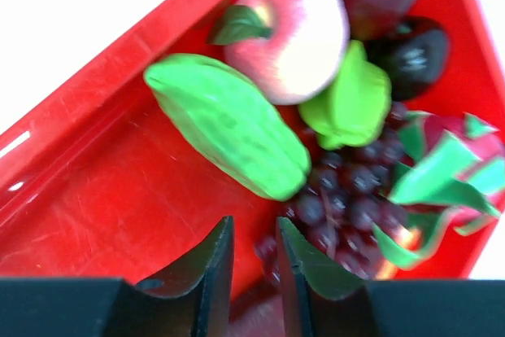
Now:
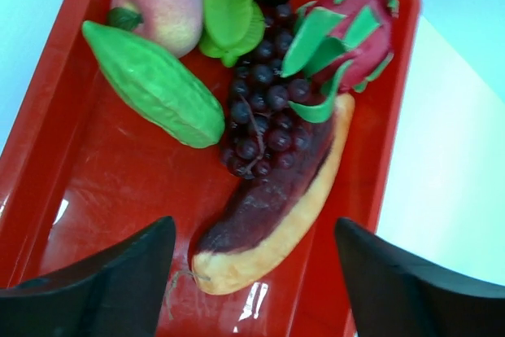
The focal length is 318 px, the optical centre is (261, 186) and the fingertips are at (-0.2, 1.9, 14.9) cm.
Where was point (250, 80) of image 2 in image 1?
[344, 178]
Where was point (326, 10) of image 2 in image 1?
[460, 142]
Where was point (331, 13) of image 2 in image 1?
[465, 148]
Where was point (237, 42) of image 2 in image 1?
[354, 131]
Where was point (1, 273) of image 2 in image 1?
out of view
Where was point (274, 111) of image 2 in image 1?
[351, 225]
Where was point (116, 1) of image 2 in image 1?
out of view
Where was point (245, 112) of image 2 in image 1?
[317, 214]
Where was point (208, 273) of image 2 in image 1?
out of view
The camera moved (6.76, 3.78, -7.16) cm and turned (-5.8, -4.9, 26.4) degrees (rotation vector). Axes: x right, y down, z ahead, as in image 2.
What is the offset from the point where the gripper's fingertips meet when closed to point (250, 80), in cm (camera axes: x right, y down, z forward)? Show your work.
Same point in image 1: (344, 178)
Lens distortion: small
Without the rotation = (344, 178) rotated by (5.8, 4.9, -26.4) degrees = (354, 102)
Disparity in x = 354 − 250 = 104 px
Pixels from centre = 354 − 261 = 93 px
Depth = (focal length × move right − pixels from centre × move ahead) / disparity = (318 × 6.76 − 93 × (-7.16)) / 104 = (2149.68 − (-665.88)) / 104 = 2815.56 / 104 = 27.1 cm
Right of the camera = (x − centre x) × depth / focal length = (250 − 261) × 27.1 / 318 = -0.9 cm
Down from the camera = (y − centre y) × depth / focal length = (80 − 186) × 27.1 / 318 = -9.0 cm
From the fingertips = (right, down, depth) − fingertips = (-0.9, -9.0, 27.1) − (-0.2, 1.9, 14.9) = (-0.7, -10.9, 12.2) cm
Is that point where the fingertips would close? no
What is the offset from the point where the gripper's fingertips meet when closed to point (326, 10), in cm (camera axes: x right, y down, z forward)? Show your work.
Same point in image 1: (460, 142)
Lens distortion: small
Without the rotation = (460, 142) rotated by (5.8, 4.9, -26.4) degrees = (454, 7)
Disparity in x = 454 − 326 = 128 px
Pixels from centre = 454 − 261 = 193 px
Depth = (focal length × move right − pixels from centre × move ahead) / disparity = (318 × 6.76 − 193 × (-7.16)) / 128 = (2149.68 − (-1381.88)) / 128 = 3531.56 / 128 = 27.6 cm
Right of the camera = (x − centre x) × depth / focal length = (326 − 261) × 27.6 / 318 = 5.6 cm
Down from the camera = (y − centre y) × depth / focal length = (10 − 186) × 27.6 / 318 = -15.3 cm
From the fingertips = (right, down, depth) − fingertips = (5.6, -15.3, 27.6) − (-0.2, 1.9, 14.9) = (5.8, -17.2, 12.7) cm
Is that point where the fingertips would close? no
